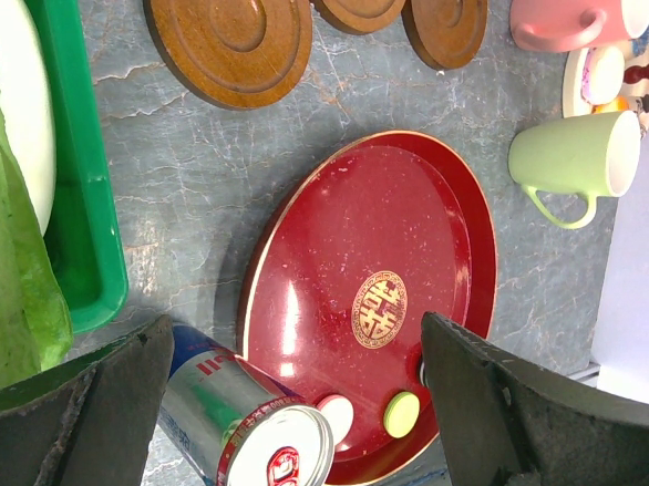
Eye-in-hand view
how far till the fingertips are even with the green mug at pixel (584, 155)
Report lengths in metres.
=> Approx. 0.264 metres.
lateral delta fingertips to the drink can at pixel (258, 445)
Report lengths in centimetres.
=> Close to 1.4 centimetres left.
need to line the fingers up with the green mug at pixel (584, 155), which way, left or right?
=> Right, as far as I can tell.
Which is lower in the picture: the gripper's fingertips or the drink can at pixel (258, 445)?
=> In the picture, the drink can at pixel (258, 445) appears lower than the gripper's fingertips.
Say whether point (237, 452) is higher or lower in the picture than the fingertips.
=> Point (237, 452) is lower in the picture.
